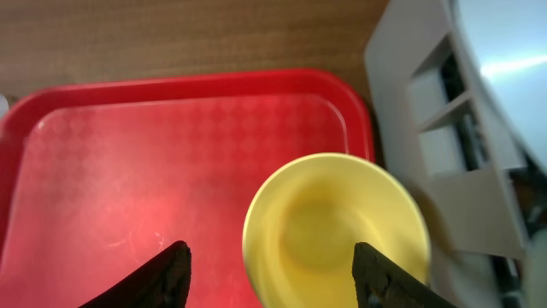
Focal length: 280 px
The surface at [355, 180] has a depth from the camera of 13.7 cm.
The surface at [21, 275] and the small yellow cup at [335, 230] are 23.6 cm apart.
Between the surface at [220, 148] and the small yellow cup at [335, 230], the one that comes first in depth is the small yellow cup at [335, 230].
